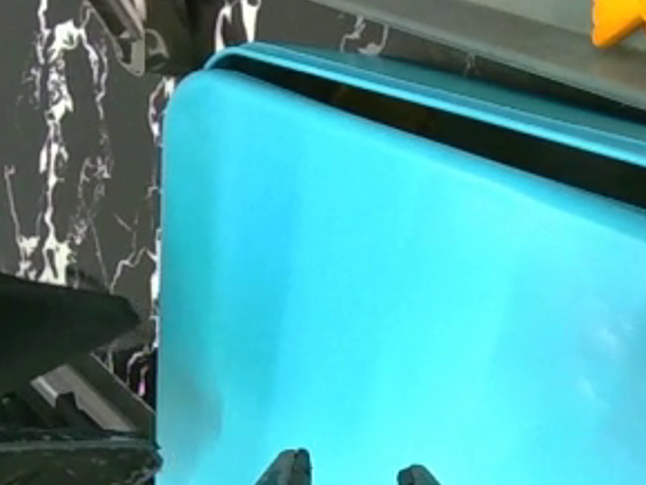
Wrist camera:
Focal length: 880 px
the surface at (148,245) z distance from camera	41.4 cm.
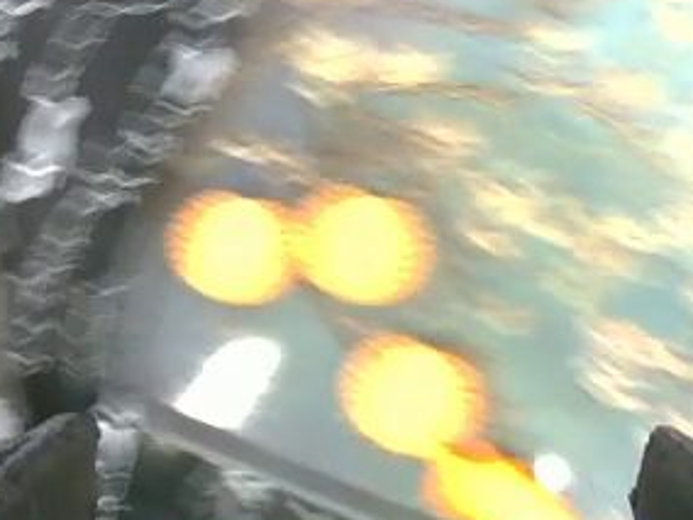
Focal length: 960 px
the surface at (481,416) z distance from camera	40.7 cm.
